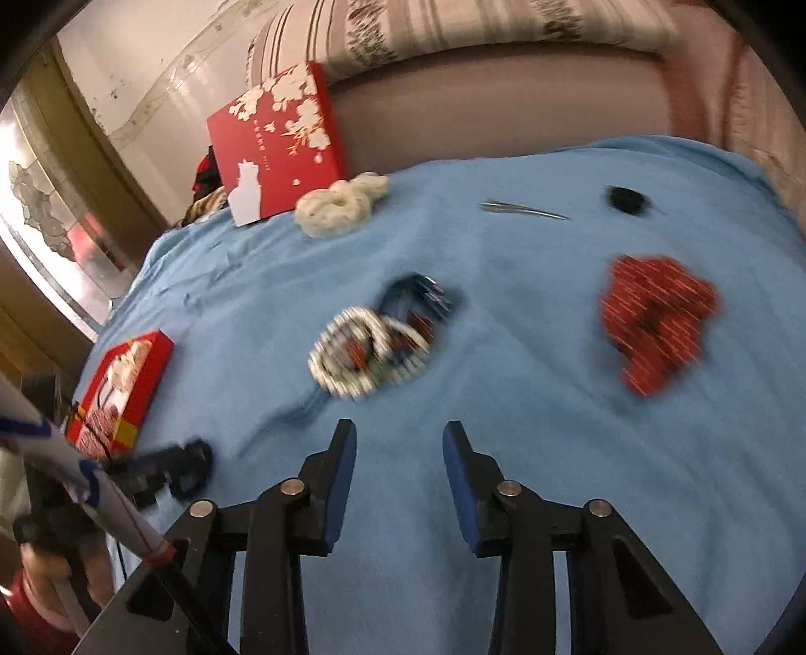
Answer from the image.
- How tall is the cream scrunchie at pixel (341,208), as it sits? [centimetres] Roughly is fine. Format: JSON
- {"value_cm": 3}
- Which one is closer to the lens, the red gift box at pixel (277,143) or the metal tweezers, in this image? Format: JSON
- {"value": "metal tweezers"}
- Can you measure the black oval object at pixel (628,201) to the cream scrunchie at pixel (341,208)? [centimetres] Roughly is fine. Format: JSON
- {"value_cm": 30}
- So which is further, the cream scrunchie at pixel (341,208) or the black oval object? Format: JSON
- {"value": "cream scrunchie"}
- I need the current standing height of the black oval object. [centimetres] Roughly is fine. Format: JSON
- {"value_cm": 2}
